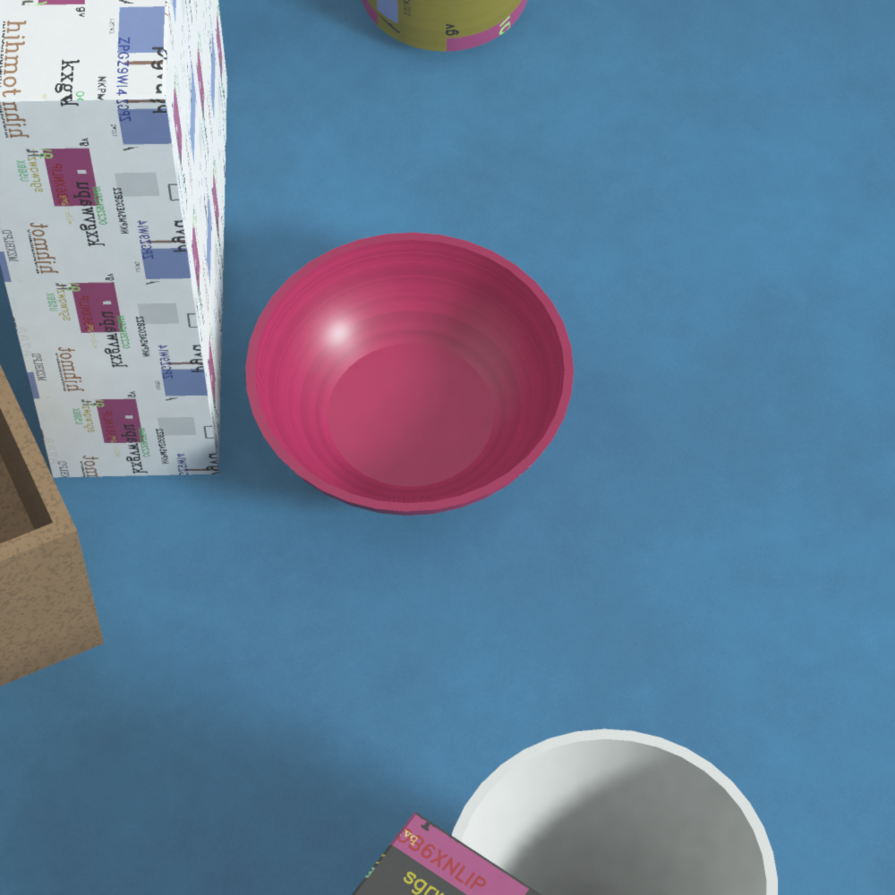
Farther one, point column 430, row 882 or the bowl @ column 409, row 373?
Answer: bowl @ column 409, row 373
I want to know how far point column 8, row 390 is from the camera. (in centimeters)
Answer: 83.8
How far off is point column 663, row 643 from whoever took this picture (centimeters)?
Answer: 87.9
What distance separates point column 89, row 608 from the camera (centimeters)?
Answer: 85.6
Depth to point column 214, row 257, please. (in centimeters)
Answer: 90.8
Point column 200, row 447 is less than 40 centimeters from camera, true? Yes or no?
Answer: no
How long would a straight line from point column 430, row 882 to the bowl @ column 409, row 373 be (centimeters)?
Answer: 34.1
